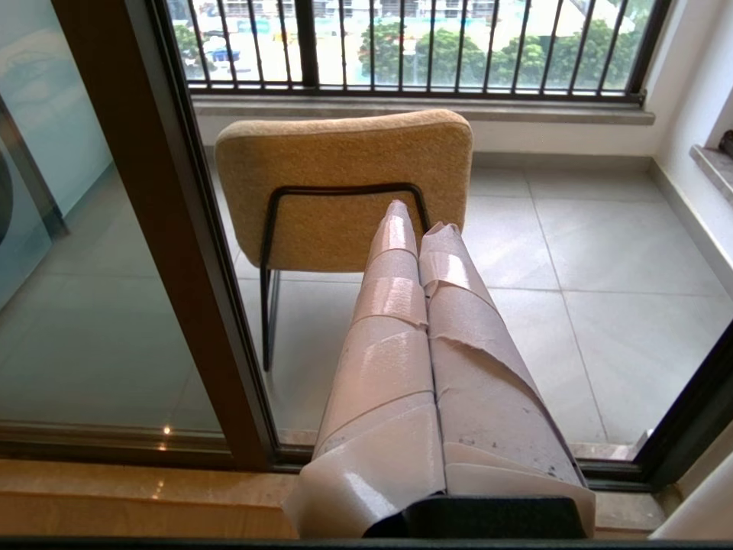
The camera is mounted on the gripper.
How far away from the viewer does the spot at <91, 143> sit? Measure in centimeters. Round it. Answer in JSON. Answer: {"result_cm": 68}
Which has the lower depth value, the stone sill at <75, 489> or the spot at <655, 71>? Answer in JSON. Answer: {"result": "stone sill at <75, 489>"}
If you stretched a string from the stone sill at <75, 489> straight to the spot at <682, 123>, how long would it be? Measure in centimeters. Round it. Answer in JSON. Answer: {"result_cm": 248}
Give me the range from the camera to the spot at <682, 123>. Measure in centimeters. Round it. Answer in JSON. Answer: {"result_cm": 201}
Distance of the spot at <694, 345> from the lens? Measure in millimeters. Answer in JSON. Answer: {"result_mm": 1606}
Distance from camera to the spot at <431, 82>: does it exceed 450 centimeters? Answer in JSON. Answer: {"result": false}
